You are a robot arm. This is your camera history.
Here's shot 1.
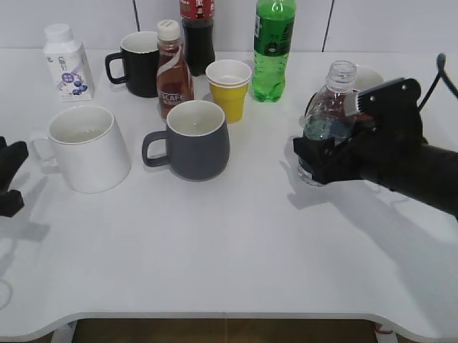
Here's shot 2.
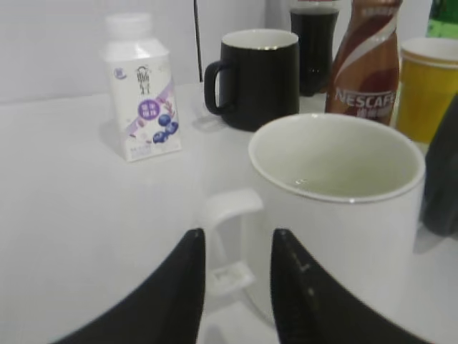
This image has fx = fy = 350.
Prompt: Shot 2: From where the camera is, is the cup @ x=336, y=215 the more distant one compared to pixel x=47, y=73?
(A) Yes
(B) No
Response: (B)

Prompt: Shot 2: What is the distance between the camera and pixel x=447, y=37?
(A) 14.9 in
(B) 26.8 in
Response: (A)

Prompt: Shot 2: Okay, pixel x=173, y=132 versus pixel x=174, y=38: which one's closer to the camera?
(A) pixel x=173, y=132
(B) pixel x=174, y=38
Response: (A)

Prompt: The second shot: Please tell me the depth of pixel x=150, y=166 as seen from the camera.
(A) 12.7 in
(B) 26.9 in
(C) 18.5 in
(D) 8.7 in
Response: (A)

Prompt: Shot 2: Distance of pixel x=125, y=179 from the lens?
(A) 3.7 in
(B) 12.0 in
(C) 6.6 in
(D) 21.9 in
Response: (B)

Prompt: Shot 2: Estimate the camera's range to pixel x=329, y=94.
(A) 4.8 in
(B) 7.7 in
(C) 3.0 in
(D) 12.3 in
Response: (D)

